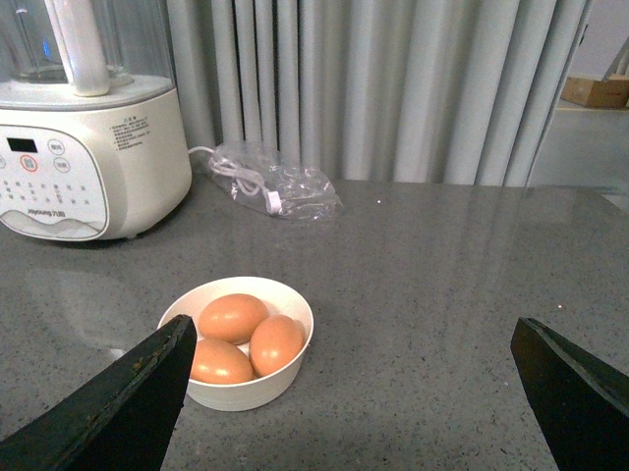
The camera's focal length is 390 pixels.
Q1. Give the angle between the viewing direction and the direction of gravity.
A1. about 61°

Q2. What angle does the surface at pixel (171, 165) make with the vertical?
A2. about 0°

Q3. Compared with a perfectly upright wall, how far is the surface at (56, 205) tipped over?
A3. about 1°

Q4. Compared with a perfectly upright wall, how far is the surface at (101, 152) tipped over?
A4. about 10°

